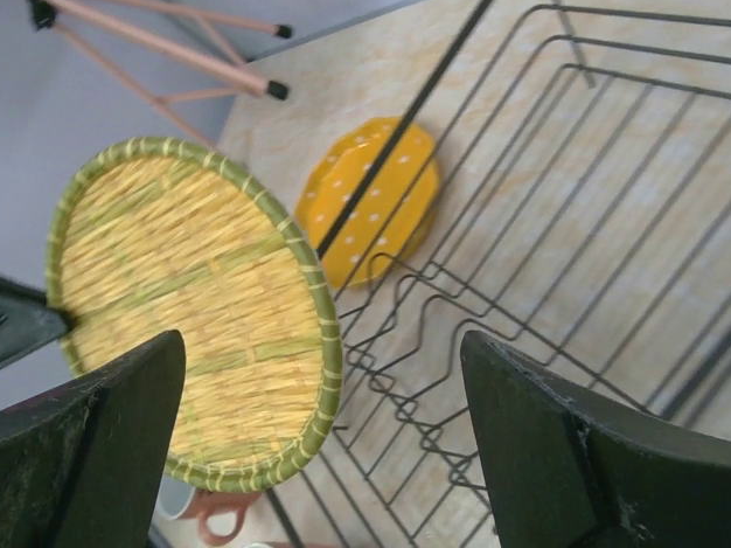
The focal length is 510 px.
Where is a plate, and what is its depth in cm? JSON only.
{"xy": [181, 304], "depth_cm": 24.5}
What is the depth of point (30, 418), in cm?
8.2
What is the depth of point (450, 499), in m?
0.372
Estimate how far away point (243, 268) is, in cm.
22.2
